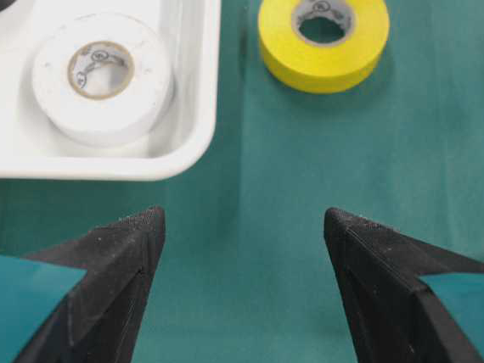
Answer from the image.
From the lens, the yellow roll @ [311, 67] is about 27.1 centimeters away.
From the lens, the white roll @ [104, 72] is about 29.2 centimeters away.
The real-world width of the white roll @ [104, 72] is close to 7.0 centimeters.
